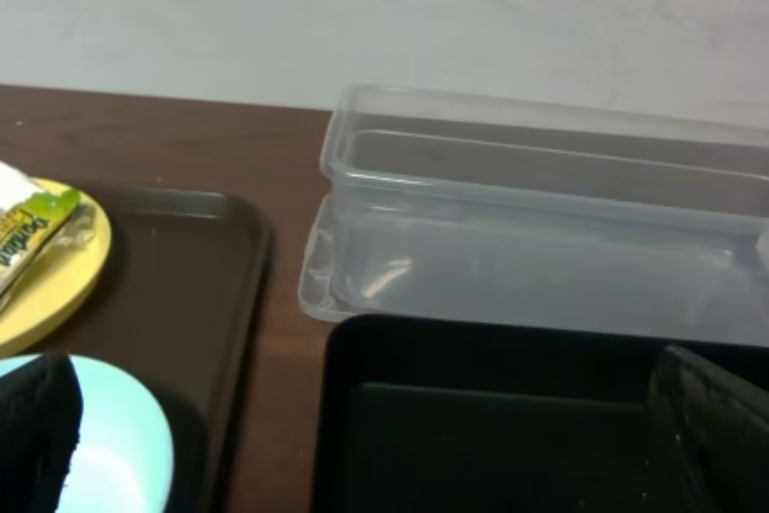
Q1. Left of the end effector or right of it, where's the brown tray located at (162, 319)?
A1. left

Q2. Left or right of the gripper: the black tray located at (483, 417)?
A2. right

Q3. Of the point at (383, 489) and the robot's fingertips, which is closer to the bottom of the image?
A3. the point at (383, 489)

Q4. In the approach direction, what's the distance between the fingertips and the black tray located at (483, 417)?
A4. 146 mm

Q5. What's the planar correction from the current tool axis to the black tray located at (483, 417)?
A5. right by 65 mm, down by 155 mm

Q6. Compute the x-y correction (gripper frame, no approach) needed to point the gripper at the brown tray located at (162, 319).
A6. left by 110 mm, down by 134 mm

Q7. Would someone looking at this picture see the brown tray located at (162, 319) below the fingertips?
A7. no

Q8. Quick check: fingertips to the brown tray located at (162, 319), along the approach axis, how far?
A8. 198 mm

